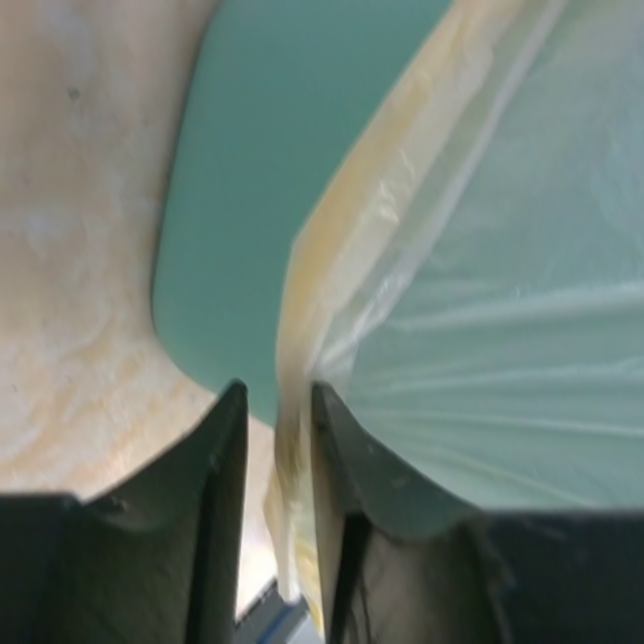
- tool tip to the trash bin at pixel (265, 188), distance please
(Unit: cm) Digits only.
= 8.6
